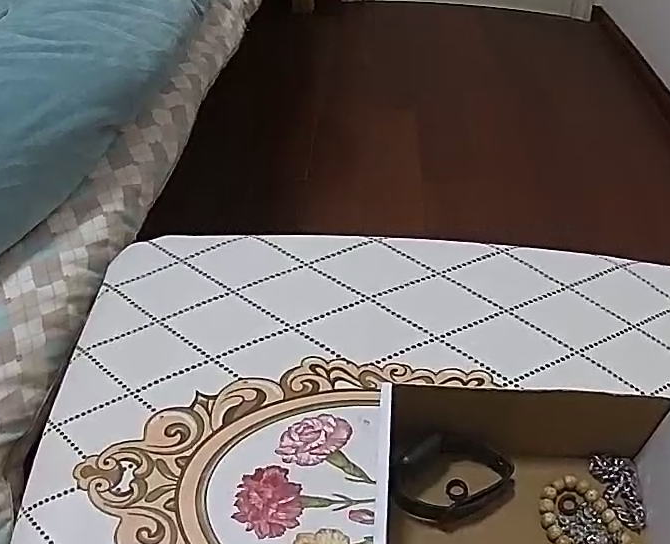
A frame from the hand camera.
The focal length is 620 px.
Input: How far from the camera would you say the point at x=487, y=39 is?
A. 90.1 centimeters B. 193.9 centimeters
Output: B
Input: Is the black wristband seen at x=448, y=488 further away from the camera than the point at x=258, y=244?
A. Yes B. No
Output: B
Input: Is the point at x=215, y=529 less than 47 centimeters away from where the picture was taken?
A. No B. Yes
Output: B
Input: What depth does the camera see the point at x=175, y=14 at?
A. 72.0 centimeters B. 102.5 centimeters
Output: A
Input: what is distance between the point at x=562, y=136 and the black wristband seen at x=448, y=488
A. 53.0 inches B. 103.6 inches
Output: A
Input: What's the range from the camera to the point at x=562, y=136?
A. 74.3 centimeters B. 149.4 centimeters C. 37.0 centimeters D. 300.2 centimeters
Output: B
